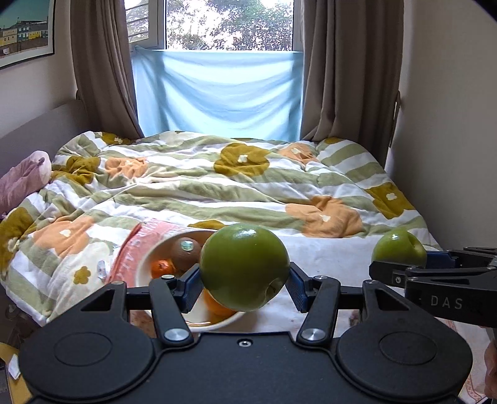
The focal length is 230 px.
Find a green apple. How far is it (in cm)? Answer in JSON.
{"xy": [244, 261], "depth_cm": 11.6}
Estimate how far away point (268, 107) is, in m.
1.442
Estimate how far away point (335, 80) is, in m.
1.025
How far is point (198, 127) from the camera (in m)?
1.530
